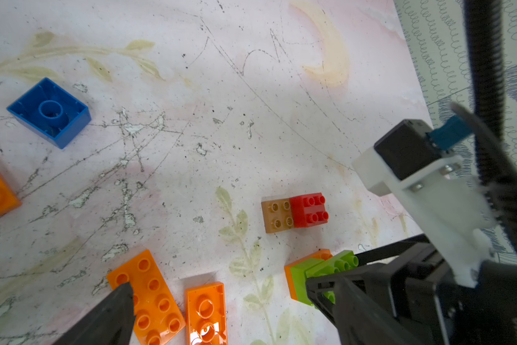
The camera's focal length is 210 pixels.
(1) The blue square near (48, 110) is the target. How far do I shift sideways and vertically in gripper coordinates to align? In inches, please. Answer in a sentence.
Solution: It's 5.2 in to the left and 2.3 in up in the gripper's frame.
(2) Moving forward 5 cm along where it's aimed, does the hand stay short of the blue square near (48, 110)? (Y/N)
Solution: Y
